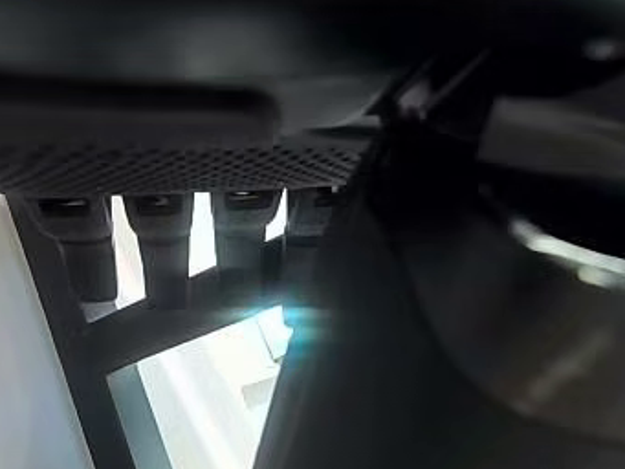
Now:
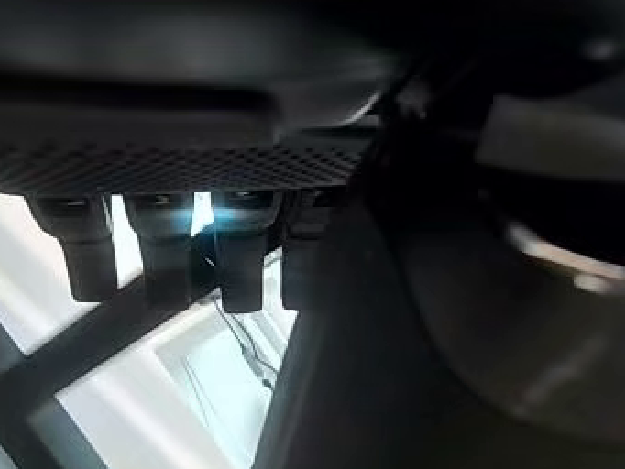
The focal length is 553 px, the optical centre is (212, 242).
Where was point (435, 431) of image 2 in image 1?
on the gripper
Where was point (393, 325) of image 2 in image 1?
on the gripper
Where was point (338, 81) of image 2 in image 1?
on the gripper
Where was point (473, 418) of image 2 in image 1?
on the gripper
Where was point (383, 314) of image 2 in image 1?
on the gripper
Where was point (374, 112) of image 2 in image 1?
on the gripper
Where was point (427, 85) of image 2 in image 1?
on the gripper
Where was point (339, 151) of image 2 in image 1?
on the gripper
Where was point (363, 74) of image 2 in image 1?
on the gripper
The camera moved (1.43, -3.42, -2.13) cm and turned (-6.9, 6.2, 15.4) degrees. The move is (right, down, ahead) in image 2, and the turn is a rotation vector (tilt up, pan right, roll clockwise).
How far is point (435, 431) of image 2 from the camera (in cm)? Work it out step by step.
Match in image 1: it moves with the camera, so can't triangulate
Depth by eye ≈ 6.1 cm
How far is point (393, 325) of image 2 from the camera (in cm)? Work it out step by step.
Match in image 1: it moves with the camera, so can't triangulate
Depth by eye ≈ 6.3 cm
